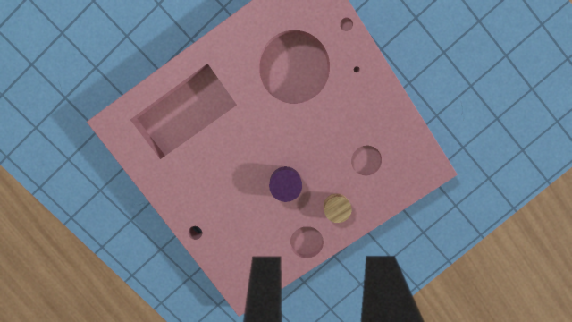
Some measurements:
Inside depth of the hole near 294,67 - 1.3 centimetres
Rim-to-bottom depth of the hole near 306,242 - 0.7 centimetres
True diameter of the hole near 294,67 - 4.9 centimetres
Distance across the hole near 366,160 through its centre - 2.2 centimetres
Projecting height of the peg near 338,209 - 0.9 centimetres
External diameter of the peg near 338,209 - 1.9 centimetres
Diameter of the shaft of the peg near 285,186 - 2.3 centimetres
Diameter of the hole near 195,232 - 1.1 centimetres
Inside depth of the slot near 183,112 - 1.3 centimetres
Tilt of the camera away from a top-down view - 10°
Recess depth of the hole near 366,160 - 0.5 centimetres
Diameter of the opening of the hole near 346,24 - 0.9 centimetres
